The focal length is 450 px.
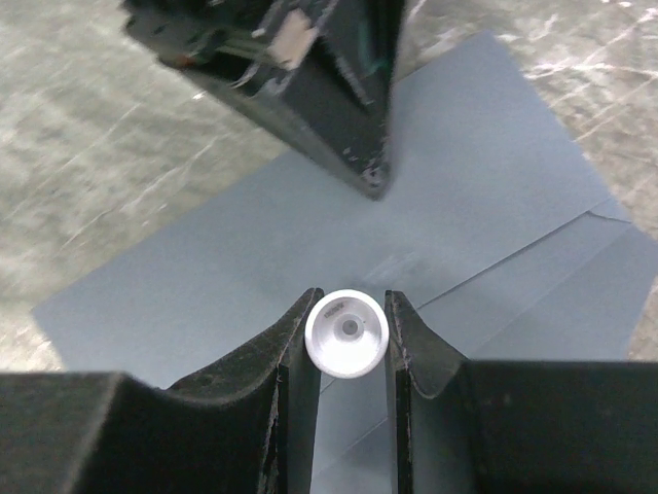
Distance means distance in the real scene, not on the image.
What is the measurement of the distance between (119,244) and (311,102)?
10.2cm

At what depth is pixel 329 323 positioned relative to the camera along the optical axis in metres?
0.122

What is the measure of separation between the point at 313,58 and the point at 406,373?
0.084 m

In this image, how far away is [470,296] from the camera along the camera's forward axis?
7.08 inches

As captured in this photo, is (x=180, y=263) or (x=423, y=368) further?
(x=180, y=263)

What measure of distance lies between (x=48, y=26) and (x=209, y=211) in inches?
4.03

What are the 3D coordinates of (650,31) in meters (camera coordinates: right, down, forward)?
(0.156, -0.105, 0.199)

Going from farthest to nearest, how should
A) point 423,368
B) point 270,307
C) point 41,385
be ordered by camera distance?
1. point 270,307
2. point 423,368
3. point 41,385

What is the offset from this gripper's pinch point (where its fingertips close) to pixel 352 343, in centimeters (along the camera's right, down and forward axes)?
(-0.3, 0.8, -2.9)

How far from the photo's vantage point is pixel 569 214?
0.186 meters

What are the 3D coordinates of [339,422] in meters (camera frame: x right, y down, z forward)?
(0.004, 0.067, 0.171)

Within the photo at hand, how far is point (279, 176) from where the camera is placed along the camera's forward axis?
0.608 feet

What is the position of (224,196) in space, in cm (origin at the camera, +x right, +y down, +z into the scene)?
(-4.1, -2.0, 18.4)

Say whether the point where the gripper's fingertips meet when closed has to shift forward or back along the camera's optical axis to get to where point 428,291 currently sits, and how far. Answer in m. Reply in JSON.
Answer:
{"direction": "forward", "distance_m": 0.030}

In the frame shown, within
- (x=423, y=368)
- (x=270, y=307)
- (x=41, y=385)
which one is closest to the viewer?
(x=41, y=385)

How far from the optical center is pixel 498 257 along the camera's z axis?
0.182m

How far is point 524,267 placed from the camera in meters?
0.182

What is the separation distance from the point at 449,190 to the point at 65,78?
16.4cm

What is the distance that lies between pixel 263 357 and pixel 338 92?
0.082 m

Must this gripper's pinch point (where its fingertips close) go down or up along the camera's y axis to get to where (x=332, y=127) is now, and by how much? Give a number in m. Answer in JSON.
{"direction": "up", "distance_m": 0.055}

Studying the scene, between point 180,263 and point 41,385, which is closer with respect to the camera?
point 41,385

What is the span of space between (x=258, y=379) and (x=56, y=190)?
0.485 feet

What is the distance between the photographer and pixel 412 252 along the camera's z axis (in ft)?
0.597

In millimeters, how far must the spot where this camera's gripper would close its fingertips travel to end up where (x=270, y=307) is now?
43

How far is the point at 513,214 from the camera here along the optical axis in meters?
0.185

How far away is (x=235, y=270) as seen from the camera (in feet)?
0.588

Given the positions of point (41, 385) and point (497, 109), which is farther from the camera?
point (497, 109)
